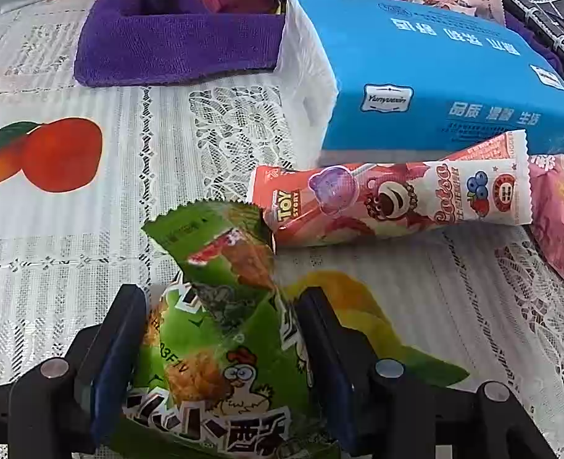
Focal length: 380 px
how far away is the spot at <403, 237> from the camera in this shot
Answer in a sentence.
From where the picture was taken, the spot at <403, 237> is about 152 millimetres away.

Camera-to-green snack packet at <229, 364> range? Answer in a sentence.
In this image, the depth of the green snack packet at <229, 364> is roughly 82 millimetres.

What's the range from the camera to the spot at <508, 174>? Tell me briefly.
The depth of the spot at <508, 174> is 132 millimetres.

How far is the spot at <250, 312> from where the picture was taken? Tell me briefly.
The spot at <250, 312> sits 84 millimetres from the camera.

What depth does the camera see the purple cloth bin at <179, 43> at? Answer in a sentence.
The picture puts the purple cloth bin at <179, 43> at a depth of 173 millimetres.

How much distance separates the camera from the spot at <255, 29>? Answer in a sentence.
From the lens, the spot at <255, 29> is about 180 millimetres away.

